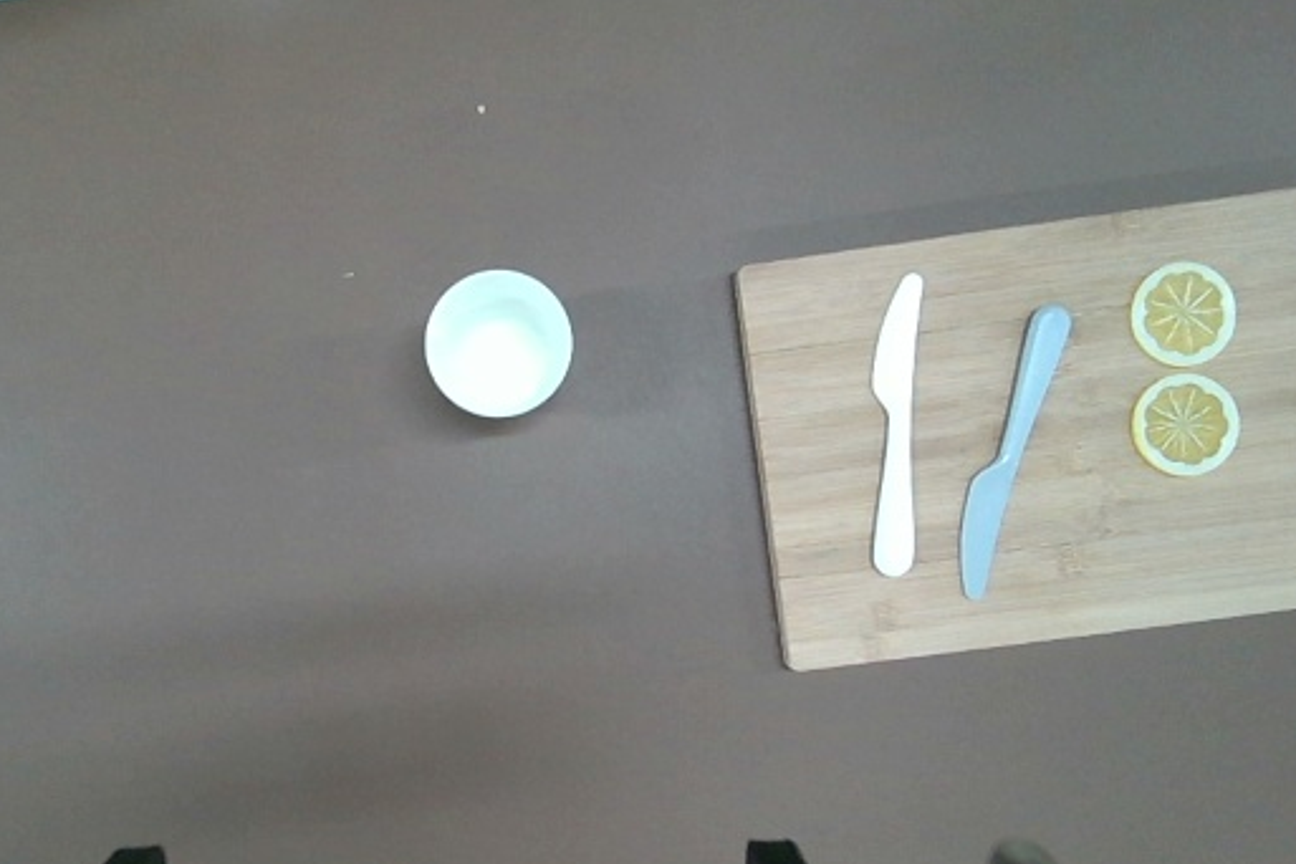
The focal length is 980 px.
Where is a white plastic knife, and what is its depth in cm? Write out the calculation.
Location: (1052, 322)
Edge pixels: (962, 585), (1052, 306)
Size in the image = √((1052 - 962)² + (585 - 306)²) = 293 px
Actual size ≈ 16.7 cm
Depth = focal length × actual size / size in the image = 980 × 16.7 / 293 = 55.9 cm
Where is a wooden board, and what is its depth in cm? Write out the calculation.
Location: (1112, 546)
Edge pixels: (1025, 229), (1078, 635)
Size in the image = √((1078 - 1025)² + (635 - 229)²) = 409 px
Actual size ≈ 23.6 cm
Depth = focal length × actual size / size in the image = 980 × 23.6 / 409 = 56.5 cm
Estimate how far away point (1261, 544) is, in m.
0.554
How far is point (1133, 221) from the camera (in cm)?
55.4
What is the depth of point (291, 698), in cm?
59.7
